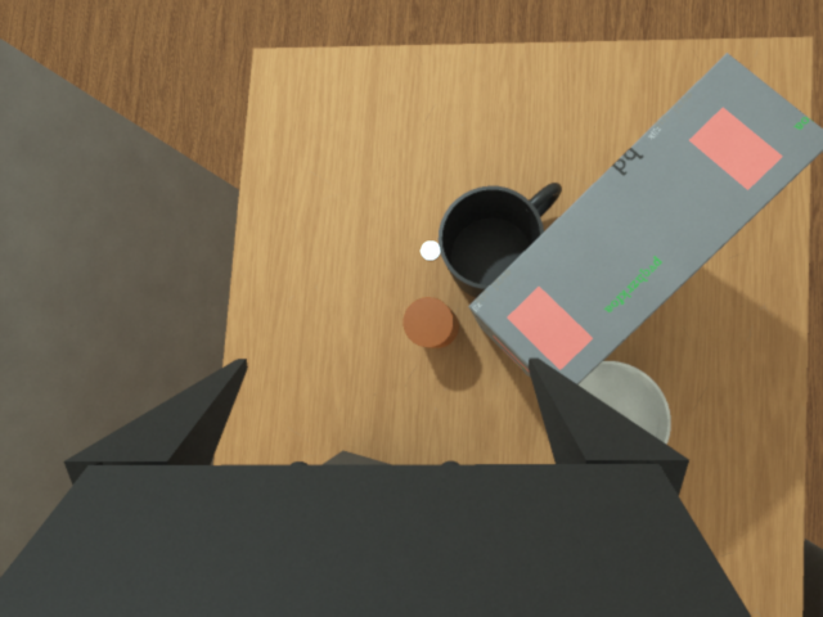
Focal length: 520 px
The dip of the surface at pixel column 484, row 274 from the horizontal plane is 0°.
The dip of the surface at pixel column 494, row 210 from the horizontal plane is 90°.
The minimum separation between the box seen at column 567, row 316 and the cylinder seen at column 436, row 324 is 20 mm.
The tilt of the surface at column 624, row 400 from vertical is 90°.
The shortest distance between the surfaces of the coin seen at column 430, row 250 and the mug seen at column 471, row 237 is 8 mm.
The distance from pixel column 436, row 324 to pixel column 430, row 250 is 107 mm.
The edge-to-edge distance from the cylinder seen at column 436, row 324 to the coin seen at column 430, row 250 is 44 mm.
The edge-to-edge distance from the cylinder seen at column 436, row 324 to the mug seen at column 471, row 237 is 22 mm.
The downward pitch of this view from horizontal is 80°.
